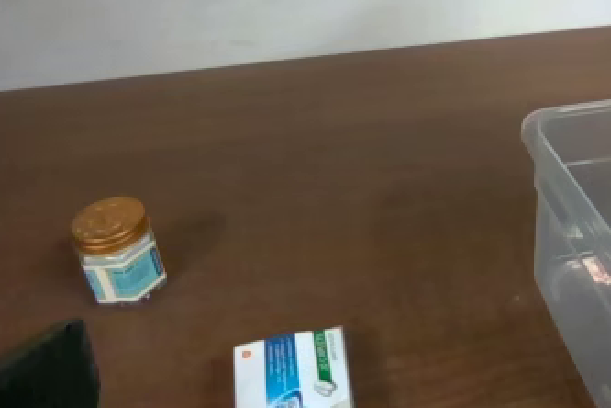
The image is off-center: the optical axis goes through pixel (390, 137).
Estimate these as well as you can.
[request] What is the 3D position of the gold-lidded jar relative to the camera, given as x, y, z in centimeters with axes x right, y down, z forward?
[reply] (-14.3, 5.6, 31.0)
